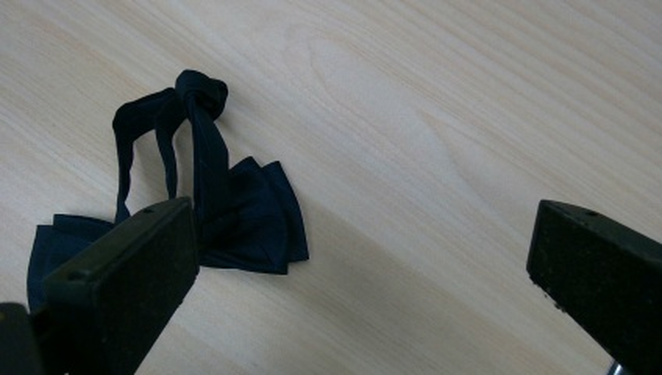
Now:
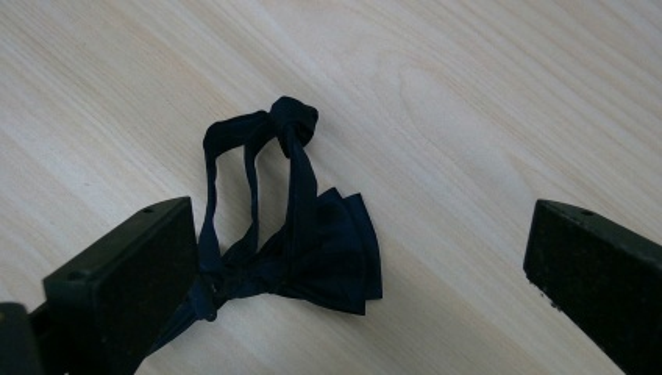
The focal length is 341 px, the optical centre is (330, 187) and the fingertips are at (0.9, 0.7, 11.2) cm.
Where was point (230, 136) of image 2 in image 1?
[143, 117]
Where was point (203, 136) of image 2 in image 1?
[113, 119]
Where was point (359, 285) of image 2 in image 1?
[282, 246]
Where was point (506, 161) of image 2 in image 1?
[418, 118]
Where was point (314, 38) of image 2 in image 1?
[223, 19]
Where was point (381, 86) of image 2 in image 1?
[292, 59]
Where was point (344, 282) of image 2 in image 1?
[266, 245]
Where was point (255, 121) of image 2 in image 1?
[164, 99]
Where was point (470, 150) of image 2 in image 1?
[383, 111]
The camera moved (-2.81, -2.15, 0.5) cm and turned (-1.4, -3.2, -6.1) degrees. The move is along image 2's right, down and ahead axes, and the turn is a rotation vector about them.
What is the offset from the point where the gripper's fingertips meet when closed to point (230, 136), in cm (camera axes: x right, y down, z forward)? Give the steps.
In image 1: (143, 117)
Lens distortion: small
With the camera's turn undone = (143, 117) rotated by (1.4, 3.2, 6.1) degrees = (175, 92)
Parallax in x = 175 - 230 = -55 px
Pixels from centre = 175 - 330 = -155 px
Depth = (focal length * move right - pixels from centre * move ahead) / parallax = (341 * (-2.81) - (-155) * 0.5) / (-55) = (-958.21 - (-77.5)) / (-55) = -880.71 / (-55) = 16.0 cm
Right of the camera = (x - centre x) * depth / focal length = (230 - 330) * 16.0 / 341 = -4.7 cm
Down from the camera = (y - centre y) * depth / focal length = (136 - 187) * 16.0 / 341 = -2.4 cm
Offset = (right, down, depth) - fingertips = (-4.7, -2.4, 16.0) - (0.9, 0.7, 11.2) = (-5.6, -3.1, 4.8) cm
Between the fingers? no
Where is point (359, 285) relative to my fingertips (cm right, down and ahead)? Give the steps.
In image 1: (282, 246)
Lens distortion: small
With the camera's turn undone = (282, 246) rotated by (1.4, 3.2, 6.1) degrees = (296, 233)
Parallax in x = 296 - 359 = -63 px
Pixels from centre = 296 - 330 = -34 px
Depth = (focal length * move right - pixels from centre * move ahead) / parallax = (341 * (-2.81) - (-34) * 0.5) / (-63) = (-958.21 - (-17)) / (-63) = -941.21 / (-63) = 14.9 cm
Right of the camera = (x - centre x) * depth / focal length = (359 - 330) * 14.9 / 341 = 1.3 cm
Down from the camera = (y - centre y) * depth / focal length = (285 - 187) * 14.9 / 341 = 4.3 cm
Offset = (right, down, depth) - fingertips = (1.3, 4.3, 14.9) - (0.9, 0.7, 11.2) = (0.4, 3.6, 3.7) cm
Between the fingers? no
